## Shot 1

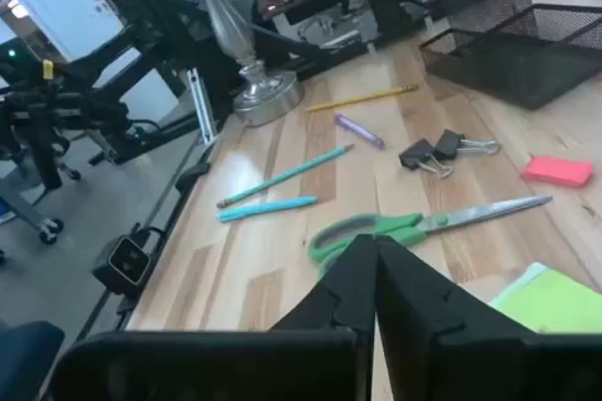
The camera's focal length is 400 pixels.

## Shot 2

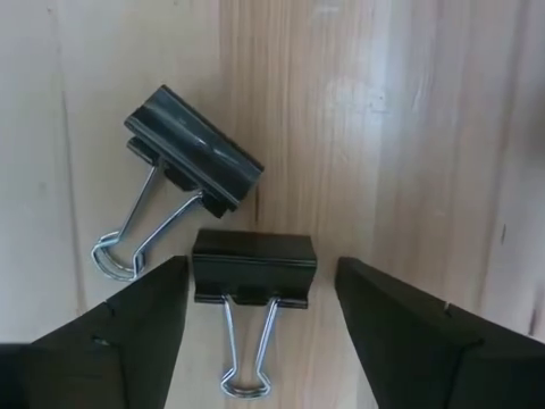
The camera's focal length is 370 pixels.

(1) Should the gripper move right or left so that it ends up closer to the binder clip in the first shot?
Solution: right
